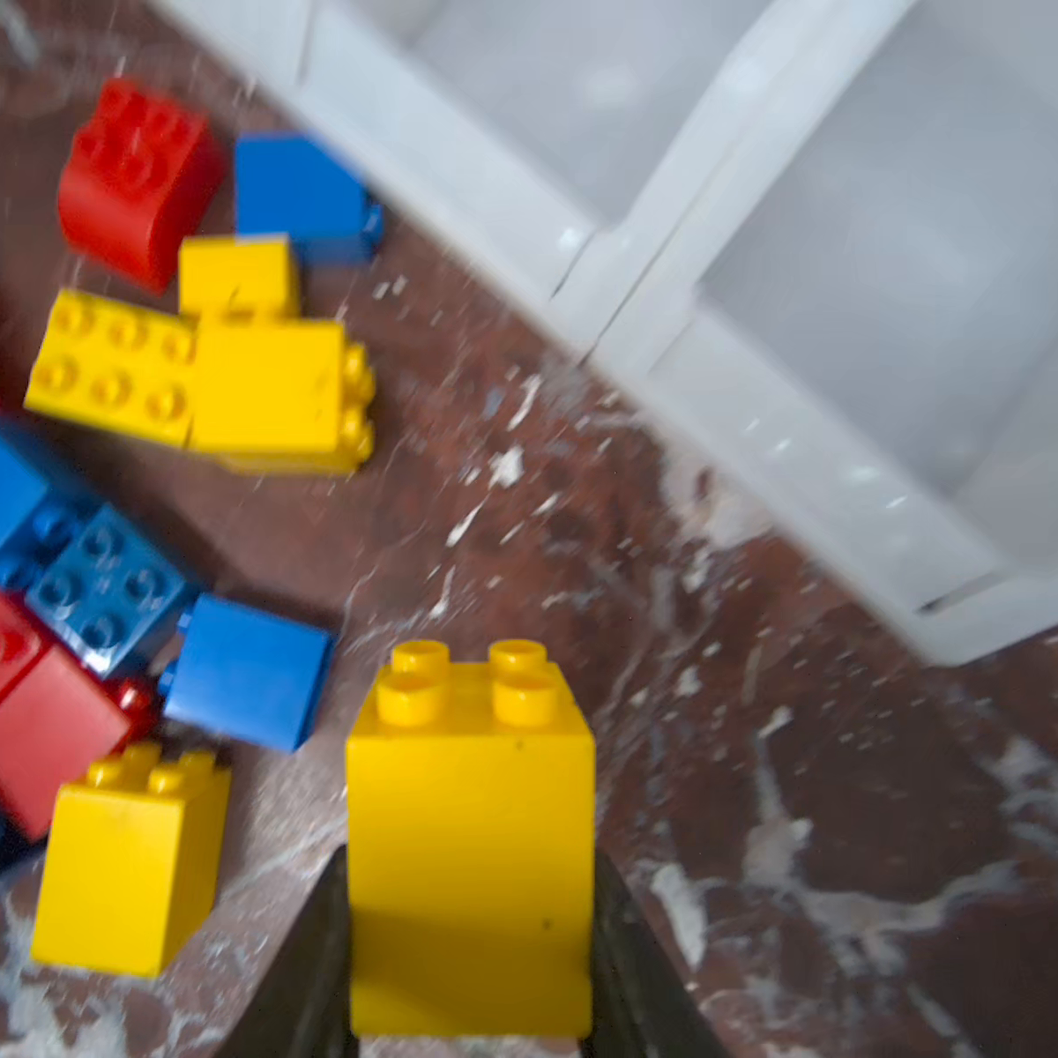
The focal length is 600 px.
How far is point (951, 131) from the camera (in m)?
0.195
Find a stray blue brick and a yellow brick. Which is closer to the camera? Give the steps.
Stray blue brick: pixel (246, 677), depth ≈ 16.6 cm
Yellow brick: pixel (469, 740), depth ≈ 7.5 cm
Compare the depths: 7.5 < 16.6
Closer: yellow brick
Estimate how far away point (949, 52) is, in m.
0.197
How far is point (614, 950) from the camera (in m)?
0.070
